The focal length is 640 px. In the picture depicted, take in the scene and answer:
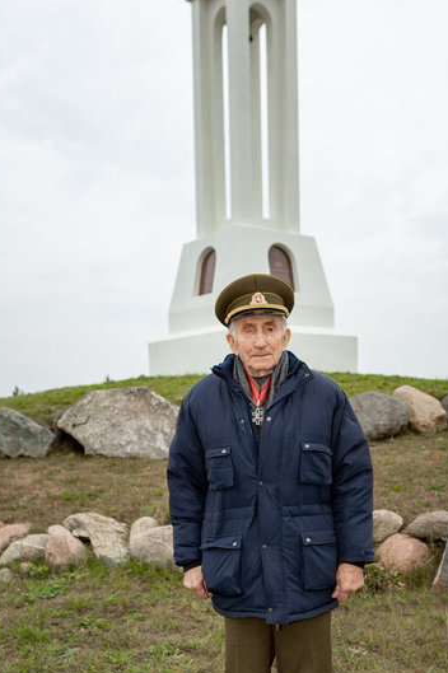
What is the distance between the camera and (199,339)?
14.9 meters

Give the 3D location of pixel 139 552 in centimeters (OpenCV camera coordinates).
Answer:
(-71, 183, 548)

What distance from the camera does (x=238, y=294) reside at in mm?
2691

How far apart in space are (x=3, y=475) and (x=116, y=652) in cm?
513

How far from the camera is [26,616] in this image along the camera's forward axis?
4546 mm

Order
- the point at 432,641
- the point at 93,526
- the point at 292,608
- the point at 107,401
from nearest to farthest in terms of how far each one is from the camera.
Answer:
the point at 292,608, the point at 432,641, the point at 93,526, the point at 107,401

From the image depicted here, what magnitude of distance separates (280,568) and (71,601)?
2.88 meters

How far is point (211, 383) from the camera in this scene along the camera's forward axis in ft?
8.76

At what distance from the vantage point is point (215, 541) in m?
2.45

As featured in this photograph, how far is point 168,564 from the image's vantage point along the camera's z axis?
5293 mm

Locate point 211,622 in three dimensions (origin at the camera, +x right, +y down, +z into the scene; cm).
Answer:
(-8, 191, 429)

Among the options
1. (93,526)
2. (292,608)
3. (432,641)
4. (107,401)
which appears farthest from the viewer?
(107,401)

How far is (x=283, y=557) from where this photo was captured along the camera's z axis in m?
2.40

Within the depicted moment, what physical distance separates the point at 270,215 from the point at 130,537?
12.4 metres

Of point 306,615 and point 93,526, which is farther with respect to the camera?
point 93,526

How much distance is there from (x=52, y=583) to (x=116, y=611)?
0.82m

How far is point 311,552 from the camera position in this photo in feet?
7.81

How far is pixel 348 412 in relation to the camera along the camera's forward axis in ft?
8.64

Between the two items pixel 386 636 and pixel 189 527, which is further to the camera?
pixel 386 636

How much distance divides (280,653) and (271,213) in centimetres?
1523

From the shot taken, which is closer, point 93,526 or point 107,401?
point 93,526

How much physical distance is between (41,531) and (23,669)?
112 inches

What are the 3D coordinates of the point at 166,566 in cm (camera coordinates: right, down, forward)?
(-47, 189, 529)
